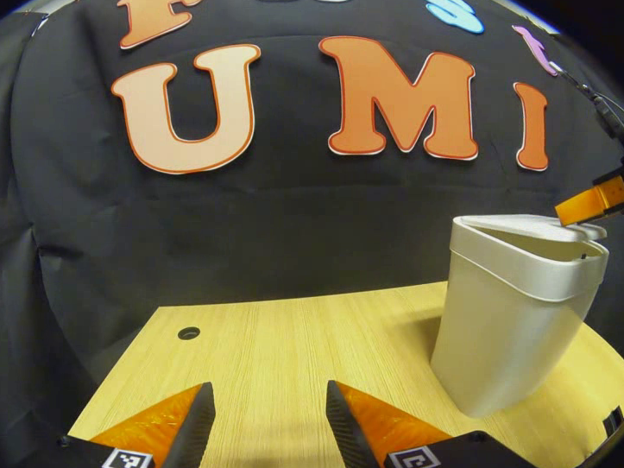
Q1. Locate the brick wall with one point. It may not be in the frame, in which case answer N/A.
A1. N/A

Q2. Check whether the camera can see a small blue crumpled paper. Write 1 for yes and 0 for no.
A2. 0

Q3. Check: the black cloth wall at (63, 211) nearer than 0.86m to camera? Write 1 for yes and 0 for no. It may not be in the frame, in which case answer N/A.
A3. 1

Q4. Estimate how far from the lens the spot at pixel (197, 220) is.
A4. 0.526m.

Q5. Locate the wooden desktop with one point. It may not be in the frame, in which case answer N/A.
A5. (279, 341)

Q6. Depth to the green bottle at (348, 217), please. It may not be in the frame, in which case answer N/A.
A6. N/A

